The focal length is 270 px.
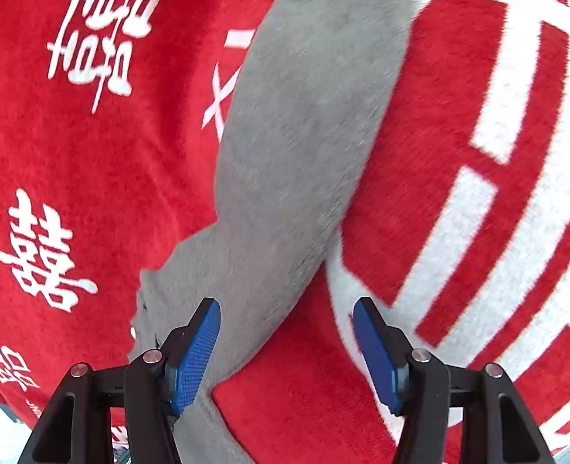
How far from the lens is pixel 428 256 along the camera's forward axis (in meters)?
0.093

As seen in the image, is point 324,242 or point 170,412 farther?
point 324,242

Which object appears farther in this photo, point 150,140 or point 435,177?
point 150,140

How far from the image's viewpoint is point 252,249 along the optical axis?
0.582 feet

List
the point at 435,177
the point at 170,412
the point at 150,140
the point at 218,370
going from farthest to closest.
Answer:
the point at 150,140 > the point at 218,370 > the point at 435,177 > the point at 170,412

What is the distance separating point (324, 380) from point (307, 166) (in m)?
0.131

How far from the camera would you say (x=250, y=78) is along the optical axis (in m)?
0.147

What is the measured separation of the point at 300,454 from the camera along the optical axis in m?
0.147

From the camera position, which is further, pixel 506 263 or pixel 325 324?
pixel 325 324

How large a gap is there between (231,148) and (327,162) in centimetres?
8.5

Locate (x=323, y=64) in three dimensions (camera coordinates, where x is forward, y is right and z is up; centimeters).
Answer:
(10.7, 1.8, 7.8)

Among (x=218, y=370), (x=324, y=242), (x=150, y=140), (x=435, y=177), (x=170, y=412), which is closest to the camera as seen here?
(x=170, y=412)

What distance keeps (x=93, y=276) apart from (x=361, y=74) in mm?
440

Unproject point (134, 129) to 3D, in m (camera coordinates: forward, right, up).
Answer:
(0.262, -0.175, 0.120)

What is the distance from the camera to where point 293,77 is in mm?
121

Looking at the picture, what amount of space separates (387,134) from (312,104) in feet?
0.130

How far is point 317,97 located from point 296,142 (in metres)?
0.026

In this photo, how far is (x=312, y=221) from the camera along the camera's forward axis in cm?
13.1

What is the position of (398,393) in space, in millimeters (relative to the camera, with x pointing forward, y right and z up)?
(64, 34, -48)

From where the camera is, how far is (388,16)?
80 millimetres

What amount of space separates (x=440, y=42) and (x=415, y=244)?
83 millimetres

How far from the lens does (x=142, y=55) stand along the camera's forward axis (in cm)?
21.5

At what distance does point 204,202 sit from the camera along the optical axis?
0.829ft
